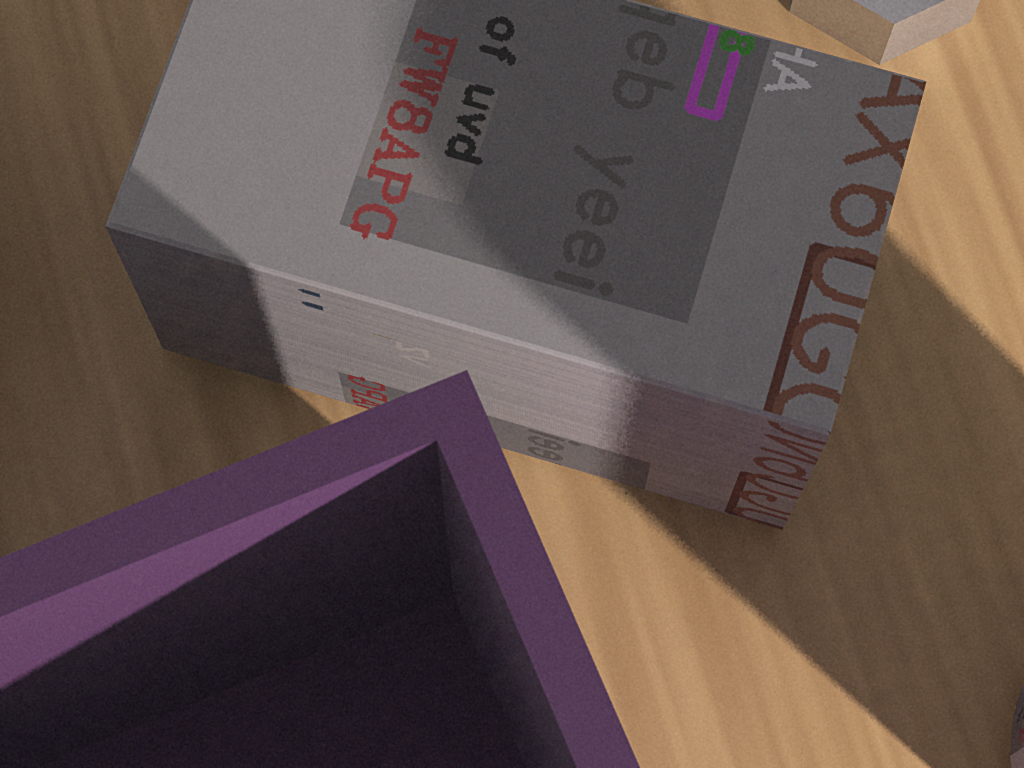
Question: Estimate depth: the box at (x=526, y=223). Answer in cm.
Answer: Approximately 40.8 cm

Question: What depth does the camera see point (x=313, y=433) at, in cm?
Answer: Approximately 34.8 cm

Question: Please determine whether point (x=509, y=543) is closer to the camera than point (x=840, y=412).
Answer: Yes

Question: How far is point (x=910, y=666) from where the picture was taken, in cm?
Answer: Approximately 46.0 cm

